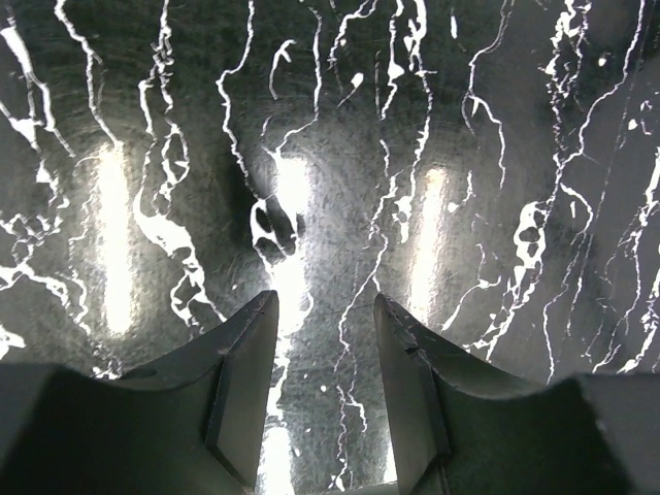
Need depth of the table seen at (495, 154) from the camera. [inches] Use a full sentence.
The depth of the table seen at (495, 154) is 9.2 inches.
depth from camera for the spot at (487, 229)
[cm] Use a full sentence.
The distance between the lens and the spot at (487, 229) is 24.6 centimetres.
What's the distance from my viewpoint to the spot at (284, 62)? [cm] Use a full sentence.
The camera is separated from the spot at (284, 62) by 19.0 centimetres.
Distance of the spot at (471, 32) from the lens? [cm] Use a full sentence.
The spot at (471, 32) is at a depth of 21.1 centimetres.
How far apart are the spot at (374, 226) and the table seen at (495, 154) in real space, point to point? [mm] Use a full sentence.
From the spot at (374, 226) to the table seen at (495, 154) it is 84 millimetres.
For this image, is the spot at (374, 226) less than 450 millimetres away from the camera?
Yes.
